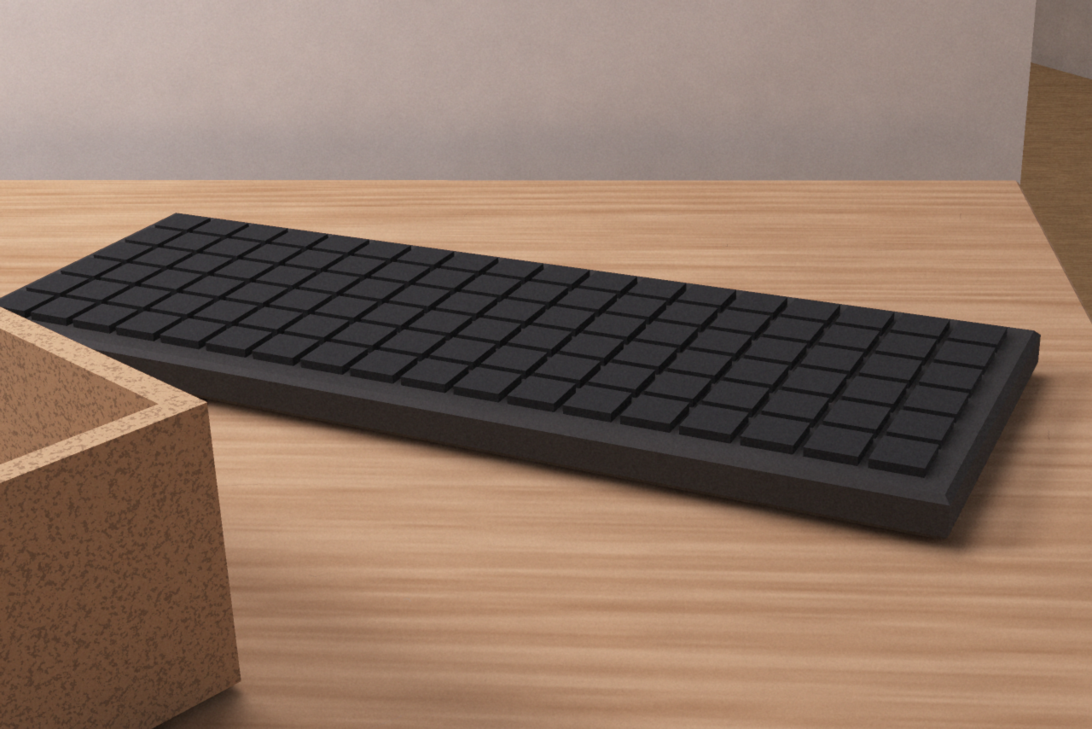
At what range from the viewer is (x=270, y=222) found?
0.740 metres

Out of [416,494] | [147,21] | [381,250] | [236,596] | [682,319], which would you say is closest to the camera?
[236,596]

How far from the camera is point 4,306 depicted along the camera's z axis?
0.600 m

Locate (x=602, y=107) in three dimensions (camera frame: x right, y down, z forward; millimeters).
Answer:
(28, -127, 824)

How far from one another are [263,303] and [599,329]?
0.405 feet

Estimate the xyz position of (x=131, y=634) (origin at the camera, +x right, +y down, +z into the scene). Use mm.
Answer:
(-94, 61, 379)

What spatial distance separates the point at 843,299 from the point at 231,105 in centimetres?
35.8

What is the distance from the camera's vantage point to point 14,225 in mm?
746

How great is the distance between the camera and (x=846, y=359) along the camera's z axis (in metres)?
0.533

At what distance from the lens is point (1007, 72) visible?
798mm

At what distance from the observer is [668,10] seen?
0.802m

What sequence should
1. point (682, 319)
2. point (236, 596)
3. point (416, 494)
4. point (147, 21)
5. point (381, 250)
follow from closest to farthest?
1. point (236, 596)
2. point (416, 494)
3. point (682, 319)
4. point (381, 250)
5. point (147, 21)

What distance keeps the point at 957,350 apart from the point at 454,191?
303 mm

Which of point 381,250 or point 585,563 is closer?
point 585,563

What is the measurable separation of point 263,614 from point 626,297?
0.202 meters

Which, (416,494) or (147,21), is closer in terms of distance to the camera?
(416,494)

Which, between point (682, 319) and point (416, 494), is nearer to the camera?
point (416, 494)

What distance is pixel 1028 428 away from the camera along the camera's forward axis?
0.529 meters

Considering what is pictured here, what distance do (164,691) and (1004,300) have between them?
14.46 inches

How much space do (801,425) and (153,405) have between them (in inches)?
7.80

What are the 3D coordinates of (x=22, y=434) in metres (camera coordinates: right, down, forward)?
(-0.136, 0.018, 0.433)

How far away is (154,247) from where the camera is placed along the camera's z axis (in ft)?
2.160

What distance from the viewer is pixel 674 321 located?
56.8 centimetres
